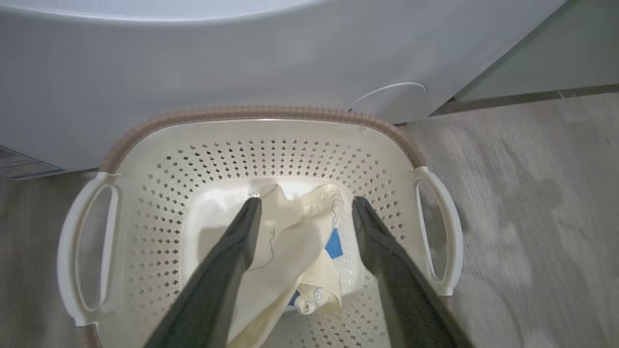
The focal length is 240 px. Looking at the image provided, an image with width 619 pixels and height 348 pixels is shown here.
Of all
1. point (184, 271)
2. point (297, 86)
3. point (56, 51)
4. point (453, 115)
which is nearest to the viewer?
point (56, 51)

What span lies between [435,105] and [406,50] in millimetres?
166

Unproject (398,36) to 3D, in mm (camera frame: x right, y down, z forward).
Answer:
(75, -110, 191)

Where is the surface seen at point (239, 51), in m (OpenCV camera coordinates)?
(-0.051, -0.089, 0.176)

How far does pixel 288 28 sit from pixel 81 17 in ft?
0.416

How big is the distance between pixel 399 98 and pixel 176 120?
0.260 m

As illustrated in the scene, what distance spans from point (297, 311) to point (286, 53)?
0.923 feet

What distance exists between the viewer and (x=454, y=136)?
1.420 ft

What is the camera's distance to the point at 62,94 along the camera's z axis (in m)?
0.177

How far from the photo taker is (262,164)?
0.320m

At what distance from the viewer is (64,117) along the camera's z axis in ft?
0.669

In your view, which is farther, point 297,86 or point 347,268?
point 347,268

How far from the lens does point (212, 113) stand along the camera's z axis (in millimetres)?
236

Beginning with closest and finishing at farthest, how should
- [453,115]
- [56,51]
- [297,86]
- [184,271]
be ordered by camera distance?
[56,51] → [297,86] → [184,271] → [453,115]

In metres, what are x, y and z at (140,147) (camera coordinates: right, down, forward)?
(-0.163, -0.022, 0.228)

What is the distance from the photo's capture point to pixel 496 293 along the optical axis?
35.5 cm

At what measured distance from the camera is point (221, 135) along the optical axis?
25.7 cm

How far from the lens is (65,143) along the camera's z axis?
24.7 cm

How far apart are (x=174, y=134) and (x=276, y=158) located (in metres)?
0.120

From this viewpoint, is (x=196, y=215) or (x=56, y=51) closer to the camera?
(x=56, y=51)

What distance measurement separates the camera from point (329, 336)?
246mm

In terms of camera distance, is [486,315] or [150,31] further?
[486,315]
